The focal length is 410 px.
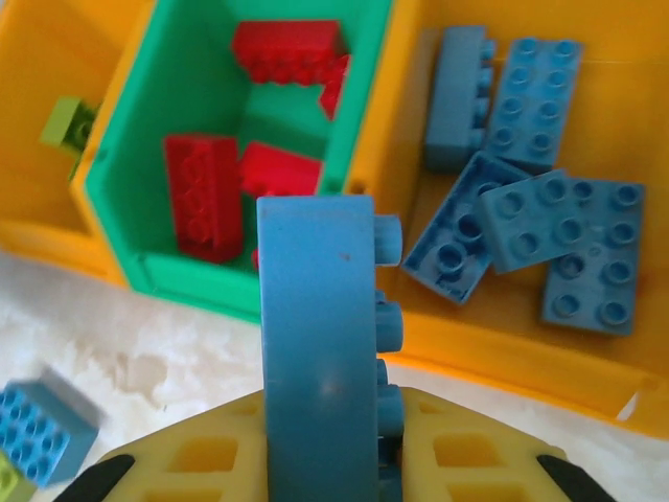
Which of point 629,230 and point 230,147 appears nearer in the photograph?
point 629,230

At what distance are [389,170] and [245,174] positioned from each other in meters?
0.088

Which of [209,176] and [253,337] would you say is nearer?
[209,176]

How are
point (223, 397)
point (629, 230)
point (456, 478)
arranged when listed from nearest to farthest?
point (456, 478) → point (629, 230) → point (223, 397)

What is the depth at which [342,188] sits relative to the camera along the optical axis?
5.62 inches

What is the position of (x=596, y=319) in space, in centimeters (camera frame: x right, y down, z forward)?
(10.2, 2.5, 15.9)

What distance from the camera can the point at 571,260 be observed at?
0.546ft

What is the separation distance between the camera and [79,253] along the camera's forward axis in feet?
0.749

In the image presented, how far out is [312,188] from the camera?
19.8 cm

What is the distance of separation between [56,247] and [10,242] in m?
0.038

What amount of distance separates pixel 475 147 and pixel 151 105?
0.154m

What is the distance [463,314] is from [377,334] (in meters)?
0.133

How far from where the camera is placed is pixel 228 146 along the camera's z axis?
204 millimetres

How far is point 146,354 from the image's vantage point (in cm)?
24.6

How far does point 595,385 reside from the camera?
0.448 feet

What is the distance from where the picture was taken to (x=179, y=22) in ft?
0.666

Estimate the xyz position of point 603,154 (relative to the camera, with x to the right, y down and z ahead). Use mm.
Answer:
(126, -47, 191)

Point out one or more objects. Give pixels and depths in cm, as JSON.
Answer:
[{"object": "light blue lego", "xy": [319, 345], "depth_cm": 6.8}, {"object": "green container", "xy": [115, 178], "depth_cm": 18.6}]
